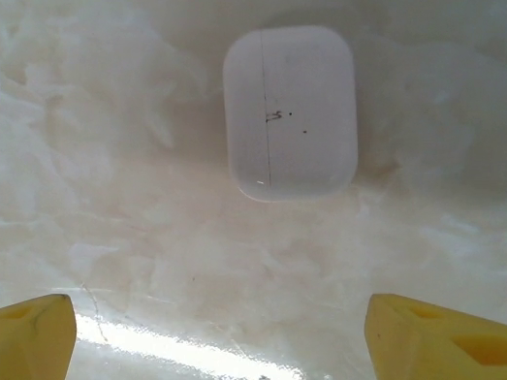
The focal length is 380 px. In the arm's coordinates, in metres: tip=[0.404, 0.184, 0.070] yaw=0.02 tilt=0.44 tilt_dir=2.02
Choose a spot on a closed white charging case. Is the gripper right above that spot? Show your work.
Closed white charging case: at (291, 110)
Spot straight below the gripper: (248, 250)
Error right in the picture: about 0.016 m
Error up in the picture: about 0.052 m
Picture right, in the arm's axes = (cos(yaw), sin(yaw)) = (cos(0.02), sin(0.02)) = (1.000, 0.020)
Picture up, in the arm's axes = (-sin(yaw), cos(yaw)) = (-0.020, 1.000)
Move = error right * picture right + error up * picture up = 0.016 * (1.000, 0.020) + 0.052 * (-0.020, 1.000) = (0.015, 0.052) m
Goal = tip + move = (0.404, 0.184) + (0.015, 0.052) = (0.419, 0.236) m
Distance to move = sqrt(0.015^2 + 0.052^2) = 0.054 m
Lined up (within 0.02 m)? 0.054 >= 0.02, so no
